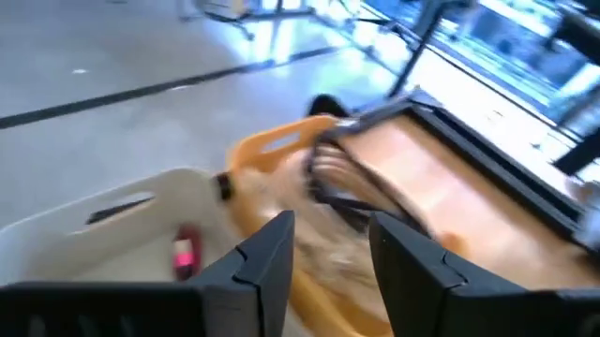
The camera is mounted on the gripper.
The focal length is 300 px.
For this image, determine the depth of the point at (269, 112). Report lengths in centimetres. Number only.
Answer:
176.6
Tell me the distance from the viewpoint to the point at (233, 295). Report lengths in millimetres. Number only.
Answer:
45
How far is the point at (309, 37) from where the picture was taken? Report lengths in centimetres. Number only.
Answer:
260.2
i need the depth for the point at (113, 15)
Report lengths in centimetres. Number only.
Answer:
204.1
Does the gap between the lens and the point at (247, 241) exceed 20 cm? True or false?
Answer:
false
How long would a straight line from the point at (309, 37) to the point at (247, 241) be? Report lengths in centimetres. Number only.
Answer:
278.2
